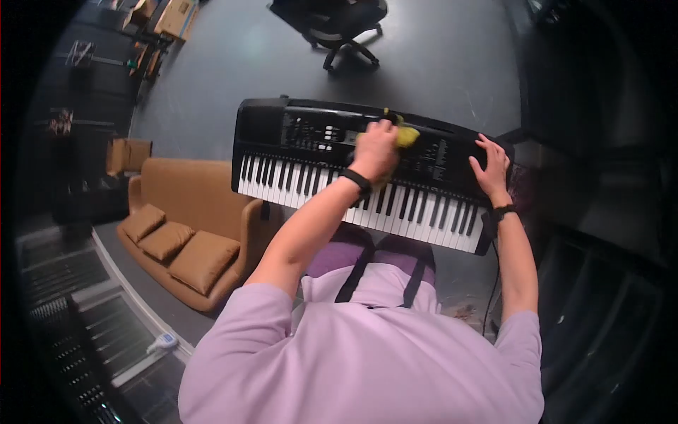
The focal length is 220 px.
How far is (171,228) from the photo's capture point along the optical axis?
142.9 cm

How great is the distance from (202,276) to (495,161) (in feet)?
4.668

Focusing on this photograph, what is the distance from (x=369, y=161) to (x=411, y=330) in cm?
34.2

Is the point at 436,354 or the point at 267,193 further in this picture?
the point at 267,193

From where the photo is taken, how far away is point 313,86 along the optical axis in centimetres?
155.0

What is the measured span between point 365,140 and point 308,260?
0.295 meters

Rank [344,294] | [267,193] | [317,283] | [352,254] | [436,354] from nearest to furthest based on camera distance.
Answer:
[436,354]
[344,294]
[317,283]
[352,254]
[267,193]

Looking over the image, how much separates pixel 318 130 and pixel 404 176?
0.282 metres

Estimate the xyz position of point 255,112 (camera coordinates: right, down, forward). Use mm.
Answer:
(-304, -331, 644)

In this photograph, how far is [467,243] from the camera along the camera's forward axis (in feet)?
1.909

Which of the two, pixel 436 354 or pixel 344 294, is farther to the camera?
pixel 344 294

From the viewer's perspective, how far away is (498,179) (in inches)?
17.61

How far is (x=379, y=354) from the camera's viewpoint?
9.49 inches

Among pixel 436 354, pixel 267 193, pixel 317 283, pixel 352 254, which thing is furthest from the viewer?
pixel 267 193

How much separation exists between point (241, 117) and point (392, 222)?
626mm

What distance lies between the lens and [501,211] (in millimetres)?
426

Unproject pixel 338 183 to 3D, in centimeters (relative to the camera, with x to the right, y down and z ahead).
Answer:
(-1.1, -5.0, 41.7)

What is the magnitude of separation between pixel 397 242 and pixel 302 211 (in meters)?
0.550

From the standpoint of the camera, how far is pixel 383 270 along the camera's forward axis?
0.547 metres

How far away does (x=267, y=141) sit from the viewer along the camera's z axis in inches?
25.91

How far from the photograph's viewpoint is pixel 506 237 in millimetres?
372

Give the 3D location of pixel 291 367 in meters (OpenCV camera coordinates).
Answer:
(-0.055, 0.166, 0.178)

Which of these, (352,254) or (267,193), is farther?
(267,193)
